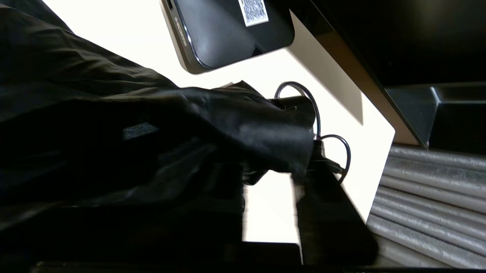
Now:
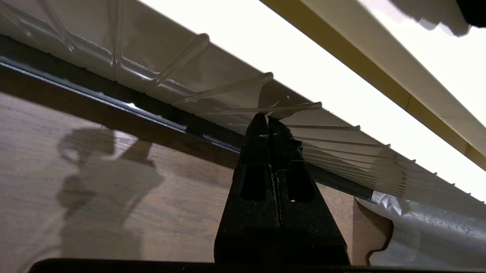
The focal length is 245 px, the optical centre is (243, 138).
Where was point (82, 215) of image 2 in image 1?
out of view
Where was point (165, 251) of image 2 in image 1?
out of view
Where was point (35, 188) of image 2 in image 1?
out of view
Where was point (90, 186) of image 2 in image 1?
out of view
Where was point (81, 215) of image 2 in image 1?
out of view
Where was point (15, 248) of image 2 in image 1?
out of view
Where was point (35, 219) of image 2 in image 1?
out of view
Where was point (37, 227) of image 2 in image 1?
out of view
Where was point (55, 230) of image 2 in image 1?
out of view
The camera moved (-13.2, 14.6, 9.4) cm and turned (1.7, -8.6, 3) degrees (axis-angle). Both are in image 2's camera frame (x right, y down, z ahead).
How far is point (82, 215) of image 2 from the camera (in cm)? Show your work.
Match in image 1: out of view, so can't triangulate
Estimated depth ≈ 41.6 cm
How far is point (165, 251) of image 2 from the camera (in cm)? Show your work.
Match in image 1: out of view, so can't triangulate
Estimated depth ≈ 48.4 cm
